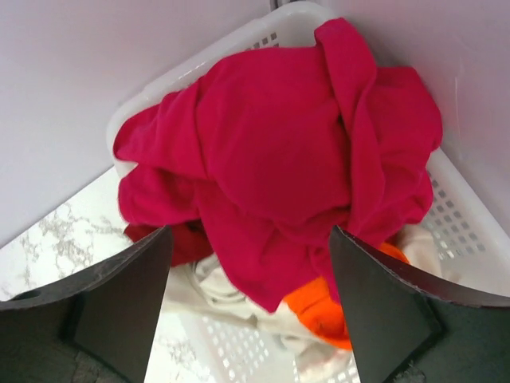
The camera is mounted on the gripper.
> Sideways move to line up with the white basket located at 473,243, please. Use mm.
Maybe 192mm right.
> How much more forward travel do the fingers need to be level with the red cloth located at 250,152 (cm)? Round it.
The red cloth located at 250,152: 8cm.
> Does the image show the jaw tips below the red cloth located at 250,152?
Yep.
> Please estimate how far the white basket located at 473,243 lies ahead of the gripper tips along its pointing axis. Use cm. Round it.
6cm from the fingertips.
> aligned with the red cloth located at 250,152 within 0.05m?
yep
